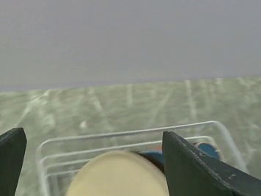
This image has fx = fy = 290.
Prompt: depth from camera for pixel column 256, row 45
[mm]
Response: about 667 millimetres

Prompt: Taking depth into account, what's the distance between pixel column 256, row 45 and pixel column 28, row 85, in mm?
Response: about 503 millimetres

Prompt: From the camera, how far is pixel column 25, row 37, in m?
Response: about 0.445 metres

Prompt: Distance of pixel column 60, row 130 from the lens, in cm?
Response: about 52.1 centimetres

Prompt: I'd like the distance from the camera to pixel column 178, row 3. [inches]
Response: about 19.1 inches

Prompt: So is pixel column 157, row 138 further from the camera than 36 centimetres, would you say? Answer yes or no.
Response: yes

